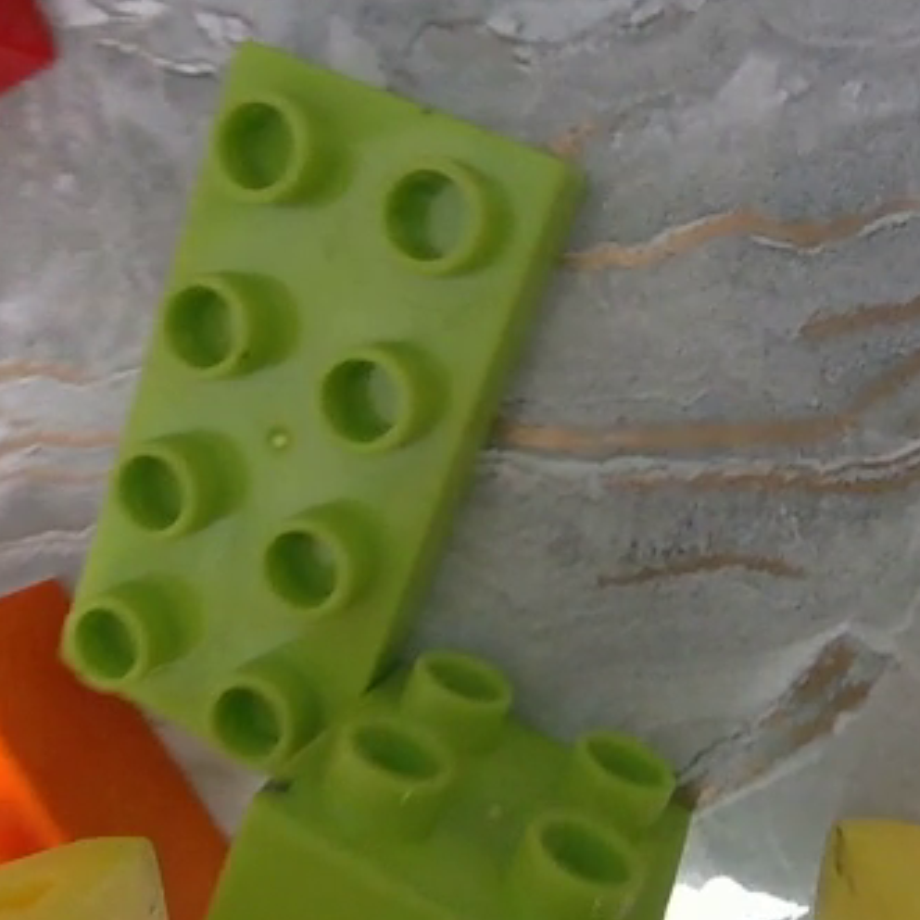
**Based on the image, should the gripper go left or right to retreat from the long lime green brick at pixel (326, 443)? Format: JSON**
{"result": "right"}

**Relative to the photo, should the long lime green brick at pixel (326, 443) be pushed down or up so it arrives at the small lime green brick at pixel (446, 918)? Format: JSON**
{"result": "down"}

